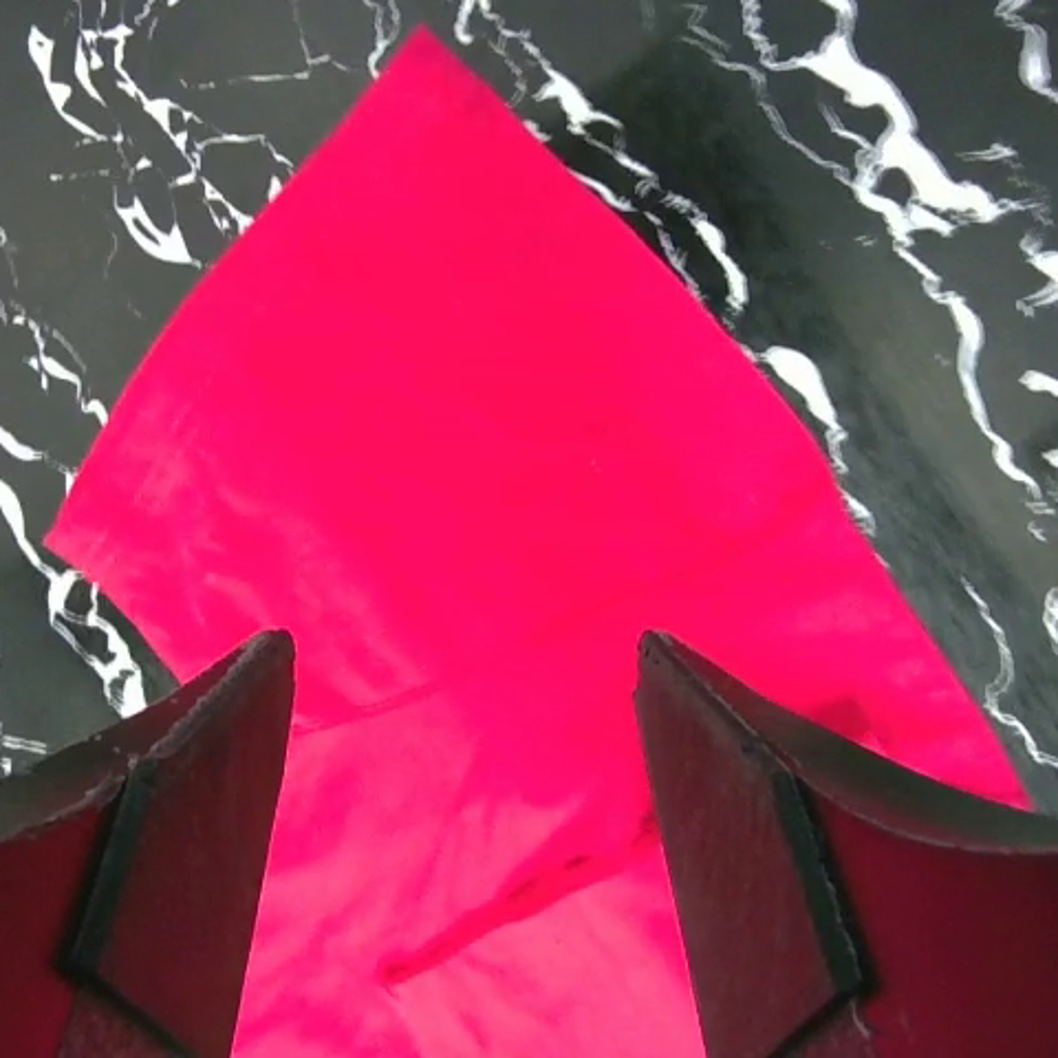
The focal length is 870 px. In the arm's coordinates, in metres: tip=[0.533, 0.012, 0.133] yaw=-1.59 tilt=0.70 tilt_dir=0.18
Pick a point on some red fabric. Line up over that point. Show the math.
Red fabric: pixel (439, 435)
Where the gripper would land: (527, 533)
Gap right in the image ≈ -0.026 m
Gap up in the image ≈ 0.029 m
Image right, in the arm's axes = (cos(yaw), sin(yaw)) = (cos(-1.59), sin(-1.59)) = (-0.019, -1.000)
Image up, in the arm's axes = (-sin(yaw), cos(yaw)) = (1.000, -0.019)
Move = gap right × image right + gap up × image up = -0.026 × (-0.019, -1.000) + 0.029 × (1.000, -0.019) = (0.029, 0.025) m
New position = tip + move = (0.533, 0.012) + (0.029, 0.025) = (0.562, 0.037) m
Length of the move = √(0.029² + 0.025²) = 0.038 m
Lined up already (within 0.02 m)? 0.038 ≥ 0.02, so no
